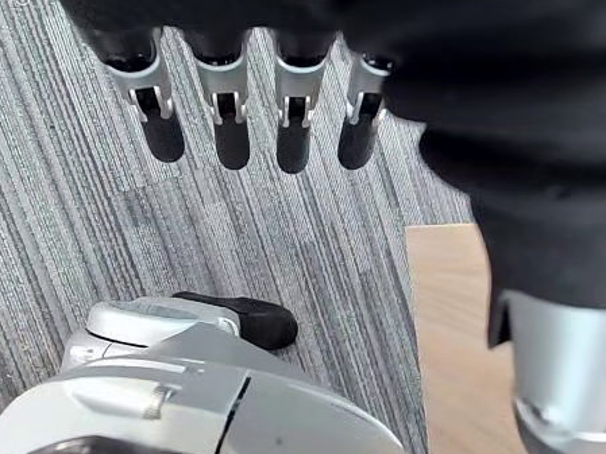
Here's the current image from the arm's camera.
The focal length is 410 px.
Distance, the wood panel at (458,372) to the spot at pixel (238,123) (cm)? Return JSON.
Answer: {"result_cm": 47.3}
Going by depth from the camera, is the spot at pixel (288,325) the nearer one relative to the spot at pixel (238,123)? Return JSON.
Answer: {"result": false}
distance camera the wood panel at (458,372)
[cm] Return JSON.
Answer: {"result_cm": 52.0}
